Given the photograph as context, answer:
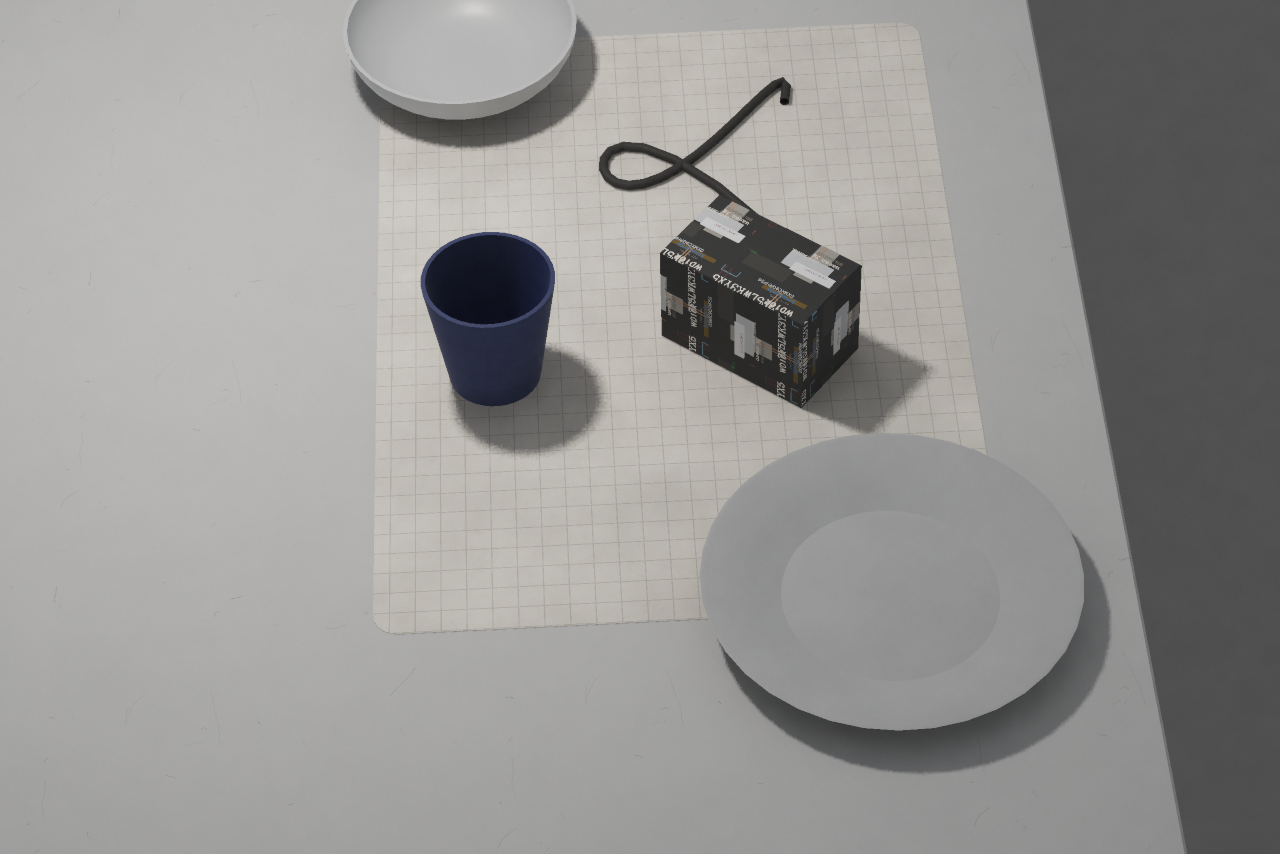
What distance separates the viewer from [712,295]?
81.15 inches

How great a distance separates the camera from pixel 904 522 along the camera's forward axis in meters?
2.007

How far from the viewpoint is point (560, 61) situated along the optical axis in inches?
88.48

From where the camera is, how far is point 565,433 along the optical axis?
2069 millimetres

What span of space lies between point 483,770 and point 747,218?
1.407 ft

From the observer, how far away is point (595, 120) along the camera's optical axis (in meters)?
2.272

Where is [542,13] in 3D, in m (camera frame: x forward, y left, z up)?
(2.320, 0.072, 0.304)

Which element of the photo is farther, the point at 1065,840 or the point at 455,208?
the point at 455,208

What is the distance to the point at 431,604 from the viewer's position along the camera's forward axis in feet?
6.481

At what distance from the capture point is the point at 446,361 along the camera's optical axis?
2.073 metres

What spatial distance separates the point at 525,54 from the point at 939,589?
0.577 m

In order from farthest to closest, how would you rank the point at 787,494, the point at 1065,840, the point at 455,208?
the point at 455,208
the point at 787,494
the point at 1065,840

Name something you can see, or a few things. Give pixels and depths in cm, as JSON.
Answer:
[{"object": "cup", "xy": [485, 296], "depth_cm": 210.0}, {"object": "plate", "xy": [892, 581], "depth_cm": 197.5}]

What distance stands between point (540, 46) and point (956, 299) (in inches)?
15.12

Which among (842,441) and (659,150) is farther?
(659,150)

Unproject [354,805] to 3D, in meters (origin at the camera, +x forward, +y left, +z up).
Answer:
(1.874, 0.170, -0.225)

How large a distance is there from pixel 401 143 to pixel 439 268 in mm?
223

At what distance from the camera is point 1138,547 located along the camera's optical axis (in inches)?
110.21
